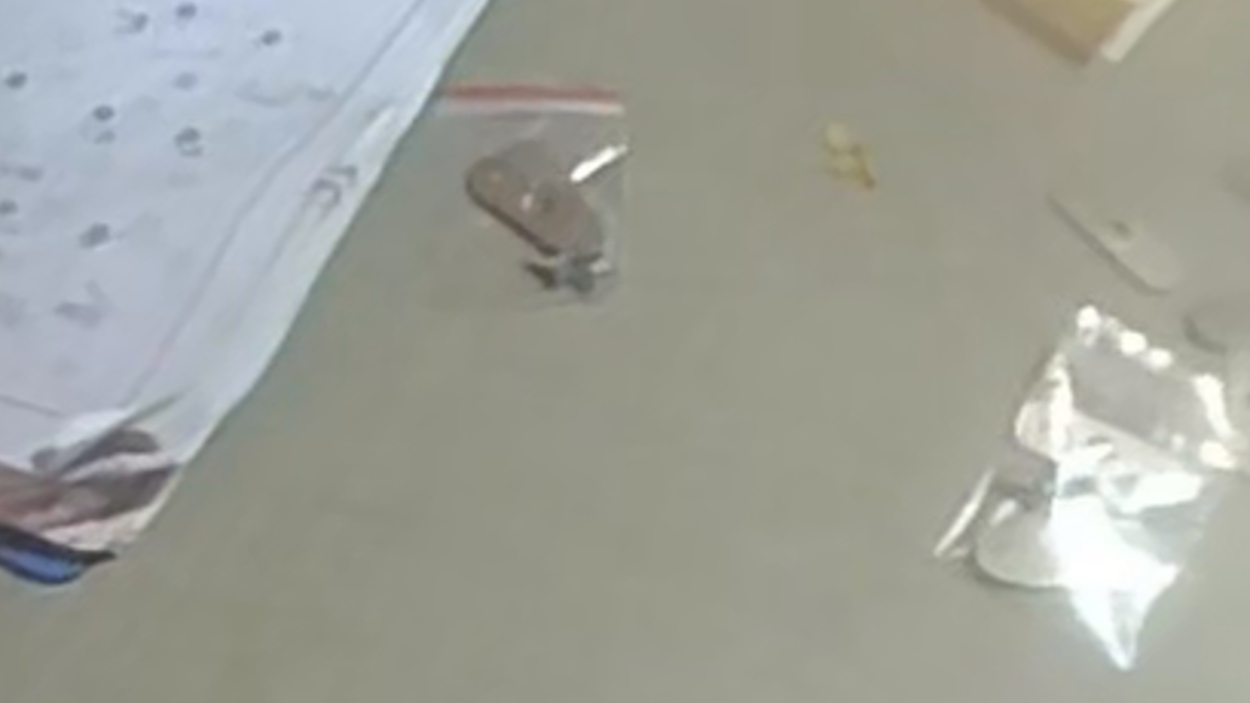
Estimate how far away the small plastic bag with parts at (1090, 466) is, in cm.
39.8
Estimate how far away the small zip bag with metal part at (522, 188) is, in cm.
43.2
